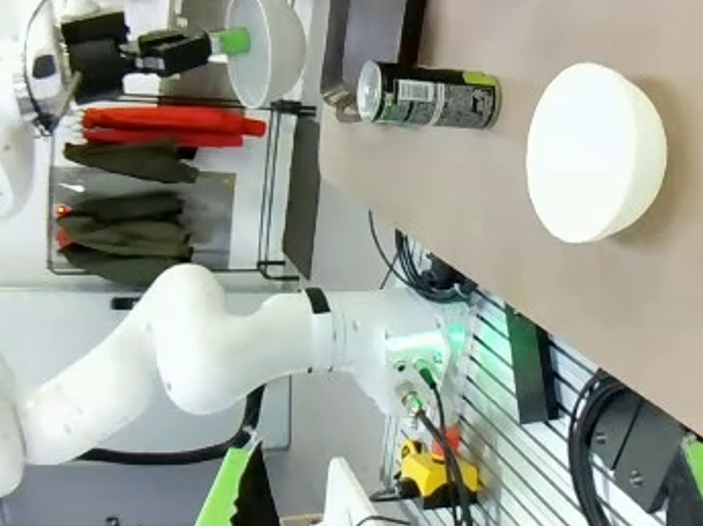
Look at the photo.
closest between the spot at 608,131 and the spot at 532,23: the spot at 608,131
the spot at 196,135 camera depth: 153.5 inches
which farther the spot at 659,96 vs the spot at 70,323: the spot at 70,323
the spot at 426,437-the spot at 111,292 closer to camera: the spot at 426,437
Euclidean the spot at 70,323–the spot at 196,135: 51.5 inches
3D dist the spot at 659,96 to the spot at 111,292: 157.3 inches
